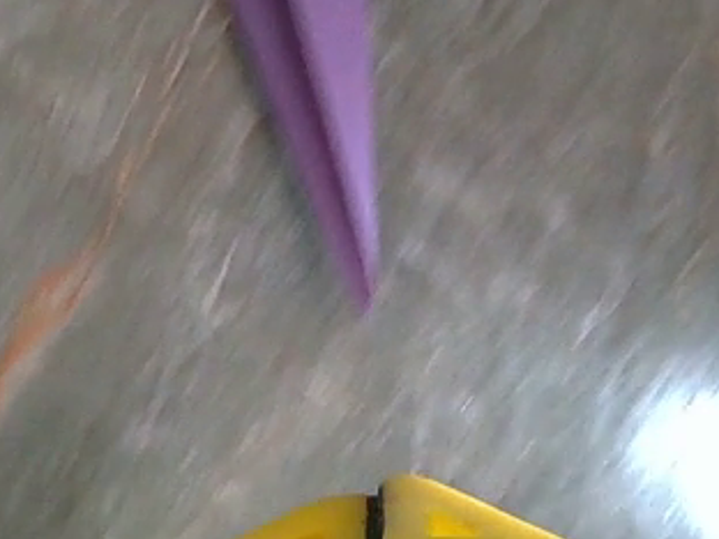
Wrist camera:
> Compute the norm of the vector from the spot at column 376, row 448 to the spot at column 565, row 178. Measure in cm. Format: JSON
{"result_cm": 6.3}
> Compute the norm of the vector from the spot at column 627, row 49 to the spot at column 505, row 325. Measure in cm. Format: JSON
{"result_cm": 6.6}
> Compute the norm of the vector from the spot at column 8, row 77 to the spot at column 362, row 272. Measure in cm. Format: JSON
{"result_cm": 5.8}
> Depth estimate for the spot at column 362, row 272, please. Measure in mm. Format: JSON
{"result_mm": 140}
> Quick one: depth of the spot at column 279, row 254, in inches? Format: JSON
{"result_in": 5.2}
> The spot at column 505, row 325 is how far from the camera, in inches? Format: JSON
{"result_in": 6.2}
